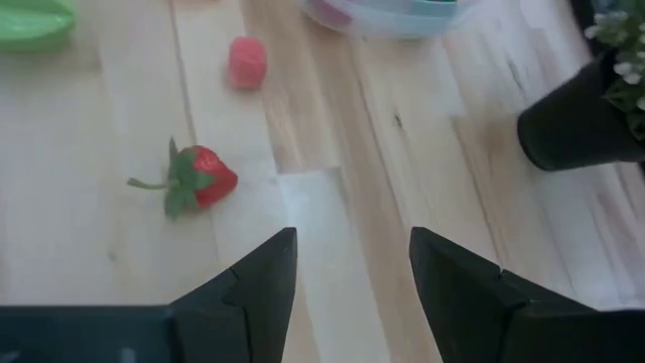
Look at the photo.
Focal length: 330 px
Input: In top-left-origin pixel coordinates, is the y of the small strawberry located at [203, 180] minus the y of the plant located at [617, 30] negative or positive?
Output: positive
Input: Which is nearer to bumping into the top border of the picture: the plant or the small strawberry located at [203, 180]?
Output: the plant
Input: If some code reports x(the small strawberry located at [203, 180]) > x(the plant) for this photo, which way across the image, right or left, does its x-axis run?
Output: left
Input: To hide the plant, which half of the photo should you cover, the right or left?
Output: right
